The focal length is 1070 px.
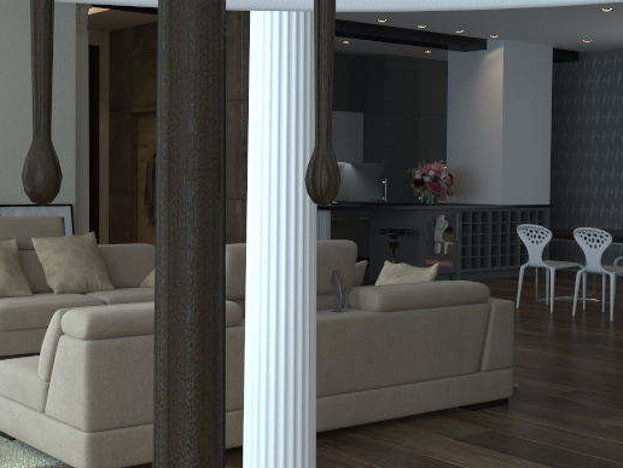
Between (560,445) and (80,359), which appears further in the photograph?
(560,445)

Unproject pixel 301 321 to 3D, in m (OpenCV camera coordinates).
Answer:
(-0.02, 0.21, 2.62)

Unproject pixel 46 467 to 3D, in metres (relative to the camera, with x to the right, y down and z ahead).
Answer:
(-1.13, 1.00, 4.67)

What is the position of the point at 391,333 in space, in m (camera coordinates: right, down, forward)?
(0.40, 0.50, 5.37)

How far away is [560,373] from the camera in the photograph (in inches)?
273

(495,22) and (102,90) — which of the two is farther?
(102,90)

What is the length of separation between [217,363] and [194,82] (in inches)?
2.6

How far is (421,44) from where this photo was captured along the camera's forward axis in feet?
42.6

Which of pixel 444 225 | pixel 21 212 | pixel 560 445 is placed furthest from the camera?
pixel 444 225

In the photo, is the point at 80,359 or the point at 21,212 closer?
the point at 80,359

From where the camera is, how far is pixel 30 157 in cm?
25

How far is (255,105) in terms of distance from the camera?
2.61 meters

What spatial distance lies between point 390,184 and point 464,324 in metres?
9.56

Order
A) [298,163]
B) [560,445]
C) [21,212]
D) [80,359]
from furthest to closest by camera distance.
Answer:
[21,212] → [560,445] → [80,359] → [298,163]

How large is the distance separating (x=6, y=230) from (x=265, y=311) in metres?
5.75

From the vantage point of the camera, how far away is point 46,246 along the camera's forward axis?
26.2 feet

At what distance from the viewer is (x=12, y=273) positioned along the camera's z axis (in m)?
7.66

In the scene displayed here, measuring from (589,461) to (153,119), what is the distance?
870 centimetres

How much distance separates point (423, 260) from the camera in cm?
1259

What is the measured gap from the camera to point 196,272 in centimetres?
25

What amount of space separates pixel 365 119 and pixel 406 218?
9.99 feet

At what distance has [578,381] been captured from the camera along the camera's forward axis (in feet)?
21.8

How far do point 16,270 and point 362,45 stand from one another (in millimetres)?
7426
